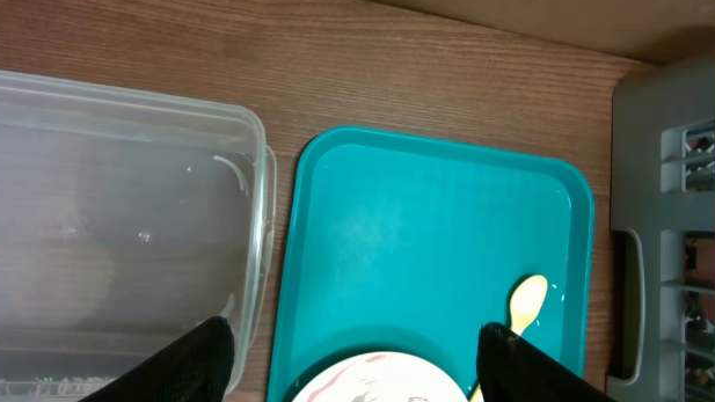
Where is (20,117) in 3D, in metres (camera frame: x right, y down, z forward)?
(-0.273, -0.068, 0.303)

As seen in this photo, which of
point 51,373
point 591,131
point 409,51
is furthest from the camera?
point 591,131

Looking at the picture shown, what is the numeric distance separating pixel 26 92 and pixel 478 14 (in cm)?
37.3

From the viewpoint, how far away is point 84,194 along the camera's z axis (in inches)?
12.21

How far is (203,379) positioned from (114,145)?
1.009 feet

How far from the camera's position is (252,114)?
239 millimetres

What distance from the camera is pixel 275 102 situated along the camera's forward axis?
0.348 metres

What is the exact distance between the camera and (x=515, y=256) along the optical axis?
380 mm

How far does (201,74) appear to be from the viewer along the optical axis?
0.338m

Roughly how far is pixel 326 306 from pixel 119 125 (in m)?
0.235

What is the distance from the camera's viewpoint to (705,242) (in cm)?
32.2

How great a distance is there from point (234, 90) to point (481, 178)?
0.827 ft

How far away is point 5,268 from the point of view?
297mm

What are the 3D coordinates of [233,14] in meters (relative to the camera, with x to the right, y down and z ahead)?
(-0.114, -0.172, 0.346)

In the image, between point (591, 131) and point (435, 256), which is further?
point (591, 131)

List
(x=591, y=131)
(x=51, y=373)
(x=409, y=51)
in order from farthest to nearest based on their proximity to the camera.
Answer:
(x=591, y=131) → (x=409, y=51) → (x=51, y=373)

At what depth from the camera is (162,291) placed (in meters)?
0.317

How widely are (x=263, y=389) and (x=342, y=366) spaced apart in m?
0.075

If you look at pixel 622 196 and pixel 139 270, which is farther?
pixel 622 196

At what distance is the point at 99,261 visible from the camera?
1.015ft

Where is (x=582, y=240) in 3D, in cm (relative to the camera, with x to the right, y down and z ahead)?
(23.1, 4.0, 38.4)

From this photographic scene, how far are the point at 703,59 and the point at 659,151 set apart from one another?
84 mm

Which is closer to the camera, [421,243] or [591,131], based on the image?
[421,243]
